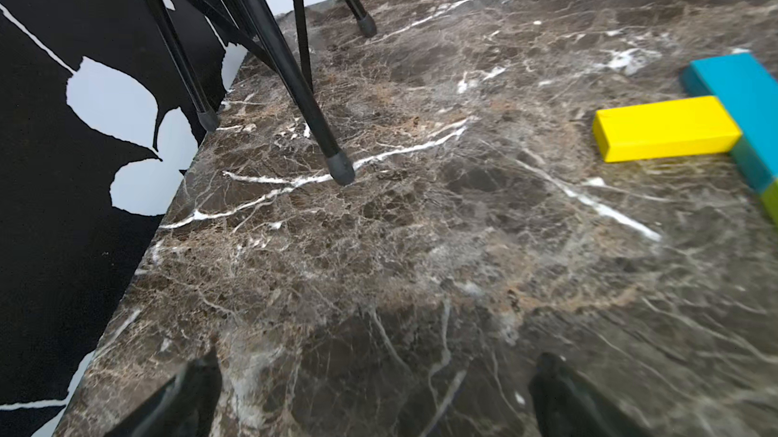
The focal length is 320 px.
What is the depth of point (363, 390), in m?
0.168
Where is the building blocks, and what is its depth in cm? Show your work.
Position in the image: (665, 132)
Edges: (664, 101), (669, 157)
Size in pixels = sqrt((669 - 664)**2 + (157 - 101)**2) = 56 px
Actual size ~ 3.3 cm
Distance from the camera = focal length * actual size / size in pixels = 320 * 3.3 / 56 = 18.9 cm
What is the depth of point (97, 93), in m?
0.316
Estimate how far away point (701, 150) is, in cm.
18.2
